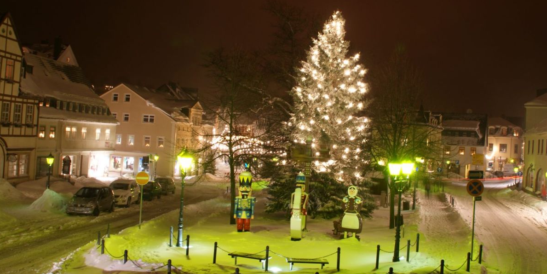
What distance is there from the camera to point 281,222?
88.0 feet

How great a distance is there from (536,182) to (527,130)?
8356mm

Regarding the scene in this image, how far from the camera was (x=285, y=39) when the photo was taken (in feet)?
104

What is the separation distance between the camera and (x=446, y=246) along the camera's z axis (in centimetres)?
2045

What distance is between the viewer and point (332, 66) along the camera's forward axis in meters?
24.8

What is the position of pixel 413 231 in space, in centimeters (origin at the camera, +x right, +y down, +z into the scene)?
(688, 464, 2382)

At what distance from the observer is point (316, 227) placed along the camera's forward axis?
24.4 metres

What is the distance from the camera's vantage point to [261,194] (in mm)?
43390

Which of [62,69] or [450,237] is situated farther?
[62,69]

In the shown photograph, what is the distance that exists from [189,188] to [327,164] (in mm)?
25643

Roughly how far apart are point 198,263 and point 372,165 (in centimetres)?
1602

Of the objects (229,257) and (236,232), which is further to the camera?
(236,232)

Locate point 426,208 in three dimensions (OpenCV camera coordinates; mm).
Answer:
(11046, 5188, 35078)

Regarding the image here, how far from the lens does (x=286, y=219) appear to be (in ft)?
90.4

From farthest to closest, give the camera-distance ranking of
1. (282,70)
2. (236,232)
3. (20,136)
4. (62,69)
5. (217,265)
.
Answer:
(62,69)
(20,136)
(282,70)
(236,232)
(217,265)

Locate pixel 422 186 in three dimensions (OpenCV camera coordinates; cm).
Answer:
(1867, 618, 6091)

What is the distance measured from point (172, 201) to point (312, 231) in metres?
17.2

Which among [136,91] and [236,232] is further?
[136,91]

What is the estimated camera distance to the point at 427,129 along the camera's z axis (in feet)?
112

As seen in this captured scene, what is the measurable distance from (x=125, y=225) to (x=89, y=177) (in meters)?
23.1

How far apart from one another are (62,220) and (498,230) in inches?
867

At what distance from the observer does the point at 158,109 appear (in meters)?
56.7

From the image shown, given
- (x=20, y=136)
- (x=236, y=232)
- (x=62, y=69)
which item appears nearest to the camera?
(x=236, y=232)
